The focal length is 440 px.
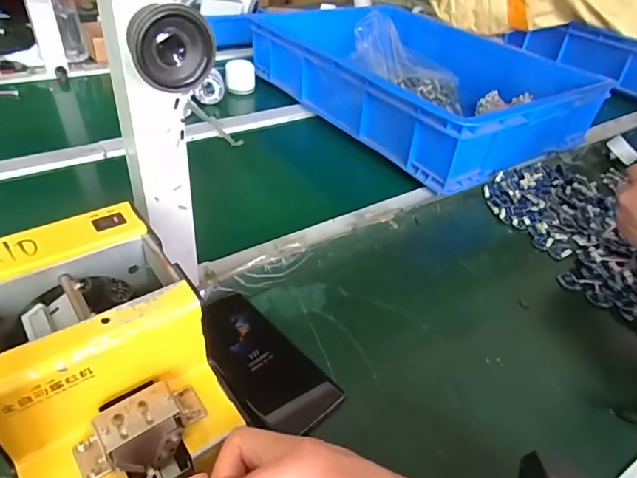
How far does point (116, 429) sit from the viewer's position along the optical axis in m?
0.253

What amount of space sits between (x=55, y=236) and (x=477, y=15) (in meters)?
1.196

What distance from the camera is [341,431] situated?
0.372 m

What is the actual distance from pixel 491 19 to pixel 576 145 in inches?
21.57

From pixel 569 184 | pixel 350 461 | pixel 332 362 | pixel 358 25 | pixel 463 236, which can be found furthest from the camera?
pixel 358 25

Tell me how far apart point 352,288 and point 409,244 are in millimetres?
113

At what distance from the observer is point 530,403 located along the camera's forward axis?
0.414 m

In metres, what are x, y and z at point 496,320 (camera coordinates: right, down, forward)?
(0.194, 0.089, 0.483)

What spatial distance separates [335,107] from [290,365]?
0.533m

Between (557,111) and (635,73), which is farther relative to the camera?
(635,73)

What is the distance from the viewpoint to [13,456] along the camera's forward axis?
0.826 feet

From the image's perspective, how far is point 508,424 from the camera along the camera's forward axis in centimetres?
39.5

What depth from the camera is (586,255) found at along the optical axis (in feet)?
1.886

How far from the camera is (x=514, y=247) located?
0.592 meters

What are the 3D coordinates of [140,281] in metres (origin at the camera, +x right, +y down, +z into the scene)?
(-0.138, 0.033, 0.345)

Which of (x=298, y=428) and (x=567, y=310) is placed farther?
(x=567, y=310)

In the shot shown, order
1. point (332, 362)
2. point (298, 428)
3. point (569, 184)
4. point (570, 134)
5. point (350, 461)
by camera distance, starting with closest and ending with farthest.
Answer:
point (350, 461), point (298, 428), point (332, 362), point (569, 184), point (570, 134)

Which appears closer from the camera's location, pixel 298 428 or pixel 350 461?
pixel 350 461

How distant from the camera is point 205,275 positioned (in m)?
0.488

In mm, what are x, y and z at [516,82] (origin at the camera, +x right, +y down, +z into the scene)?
(395, -313, 887)

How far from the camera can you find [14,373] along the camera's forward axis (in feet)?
0.746

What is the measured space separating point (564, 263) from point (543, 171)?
0.206 metres

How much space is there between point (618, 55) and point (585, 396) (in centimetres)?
98.7
